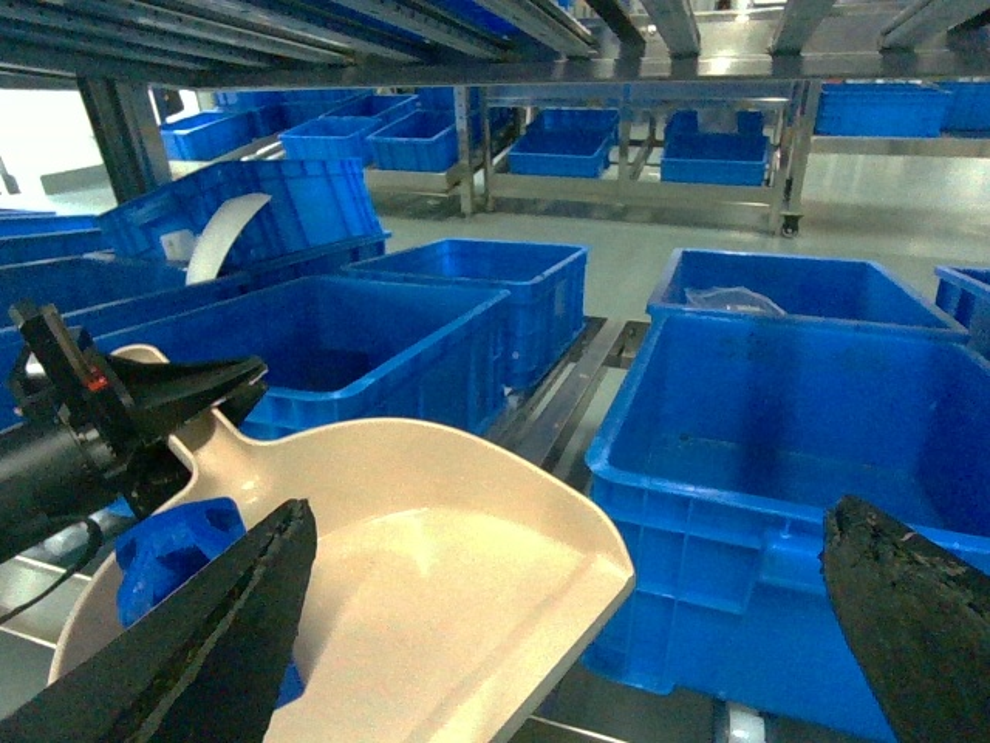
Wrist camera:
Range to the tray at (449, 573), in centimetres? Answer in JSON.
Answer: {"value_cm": 31.3}
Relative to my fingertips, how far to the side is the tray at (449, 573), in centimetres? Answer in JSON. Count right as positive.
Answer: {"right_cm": -4.0}
